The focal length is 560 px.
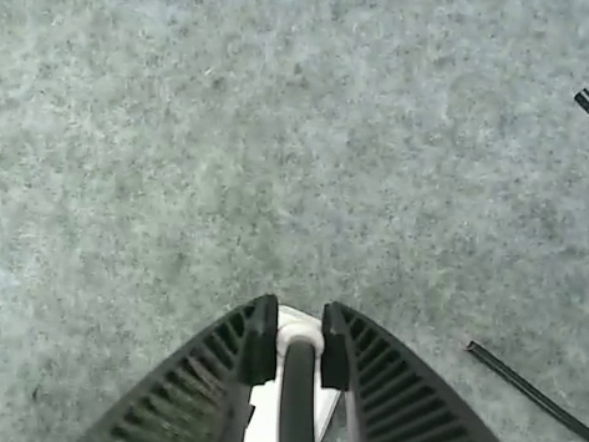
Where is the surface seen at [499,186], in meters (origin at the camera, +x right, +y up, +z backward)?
(0.066, 0.011, -0.176)

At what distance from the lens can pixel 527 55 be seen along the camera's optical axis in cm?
18.2

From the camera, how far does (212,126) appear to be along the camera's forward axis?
204 millimetres

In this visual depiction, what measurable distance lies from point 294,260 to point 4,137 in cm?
12.4

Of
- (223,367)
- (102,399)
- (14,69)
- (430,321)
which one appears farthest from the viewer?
(14,69)

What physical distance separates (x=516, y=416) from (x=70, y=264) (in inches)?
6.17

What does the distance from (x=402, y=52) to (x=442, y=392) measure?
5.16 inches

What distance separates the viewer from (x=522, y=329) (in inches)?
6.56

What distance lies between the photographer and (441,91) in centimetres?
18.7

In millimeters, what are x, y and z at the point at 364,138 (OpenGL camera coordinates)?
(24, 28, -190)

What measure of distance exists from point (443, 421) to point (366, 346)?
0.028 metres

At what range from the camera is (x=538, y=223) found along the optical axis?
0.562ft

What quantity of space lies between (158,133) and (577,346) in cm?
15.7

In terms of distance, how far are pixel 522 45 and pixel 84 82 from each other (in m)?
0.159

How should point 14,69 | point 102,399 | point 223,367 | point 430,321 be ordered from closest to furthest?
point 223,367, point 430,321, point 102,399, point 14,69

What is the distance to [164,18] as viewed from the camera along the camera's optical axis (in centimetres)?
21.7

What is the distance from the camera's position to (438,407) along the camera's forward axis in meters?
0.093

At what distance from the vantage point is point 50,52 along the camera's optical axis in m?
0.226

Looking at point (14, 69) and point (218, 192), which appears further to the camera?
point (14, 69)

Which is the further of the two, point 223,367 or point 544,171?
point 544,171

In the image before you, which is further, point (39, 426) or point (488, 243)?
point (39, 426)

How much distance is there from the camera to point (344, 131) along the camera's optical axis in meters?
0.192

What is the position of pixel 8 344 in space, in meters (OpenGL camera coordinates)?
(-0.100, -0.043, -0.206)
